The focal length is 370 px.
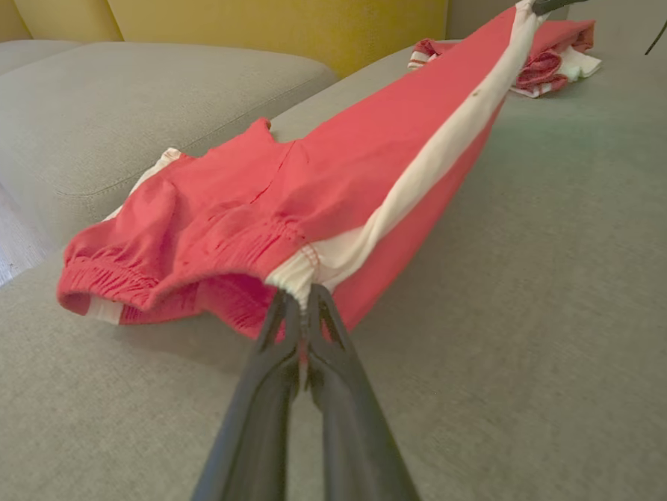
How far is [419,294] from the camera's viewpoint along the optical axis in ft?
0.690

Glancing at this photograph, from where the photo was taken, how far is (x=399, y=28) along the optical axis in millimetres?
741

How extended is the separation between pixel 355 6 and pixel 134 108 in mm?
436

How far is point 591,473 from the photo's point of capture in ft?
0.483

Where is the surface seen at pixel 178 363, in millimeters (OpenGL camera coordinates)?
(-84, -61, -188)

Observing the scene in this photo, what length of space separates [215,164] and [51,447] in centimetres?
26.0

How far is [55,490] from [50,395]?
55mm

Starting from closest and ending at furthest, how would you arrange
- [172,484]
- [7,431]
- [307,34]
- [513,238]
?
[172,484]
[7,431]
[513,238]
[307,34]

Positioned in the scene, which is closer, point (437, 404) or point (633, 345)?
point (437, 404)

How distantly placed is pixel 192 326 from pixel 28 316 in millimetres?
135

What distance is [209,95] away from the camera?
595mm

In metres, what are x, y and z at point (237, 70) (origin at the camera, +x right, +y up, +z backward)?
(-0.176, 0.327, -0.662)

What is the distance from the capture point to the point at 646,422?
6.34 inches

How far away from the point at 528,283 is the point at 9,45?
2247 millimetres

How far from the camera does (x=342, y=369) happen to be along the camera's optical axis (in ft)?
0.249

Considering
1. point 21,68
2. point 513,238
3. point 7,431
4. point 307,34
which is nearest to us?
point 7,431

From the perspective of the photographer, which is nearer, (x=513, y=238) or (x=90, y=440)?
(x=90, y=440)

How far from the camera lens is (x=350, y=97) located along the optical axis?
0.451 m

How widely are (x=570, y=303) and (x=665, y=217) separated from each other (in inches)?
4.51

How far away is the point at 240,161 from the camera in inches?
13.32

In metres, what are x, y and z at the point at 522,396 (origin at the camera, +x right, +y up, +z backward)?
(0.085, -0.066, -0.169)

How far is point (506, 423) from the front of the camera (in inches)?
6.32
